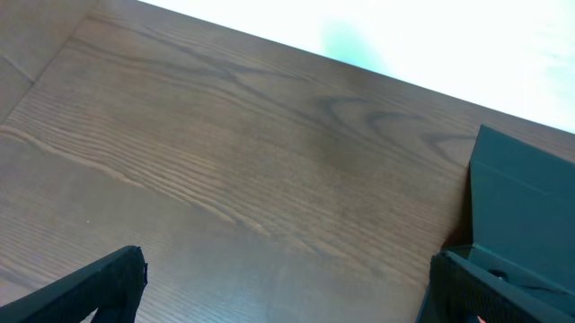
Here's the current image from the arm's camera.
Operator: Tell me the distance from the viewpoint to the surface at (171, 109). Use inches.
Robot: Depth: 20.7 in.
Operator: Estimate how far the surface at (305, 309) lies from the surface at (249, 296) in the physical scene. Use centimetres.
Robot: They're about 8.5 cm apart.
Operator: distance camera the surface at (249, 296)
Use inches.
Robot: Its depth is about 16.8 in.
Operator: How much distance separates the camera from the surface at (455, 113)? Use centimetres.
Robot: That's 53.0 cm.
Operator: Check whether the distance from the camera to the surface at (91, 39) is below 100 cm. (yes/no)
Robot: yes
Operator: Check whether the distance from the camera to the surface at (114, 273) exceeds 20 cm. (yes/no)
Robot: no
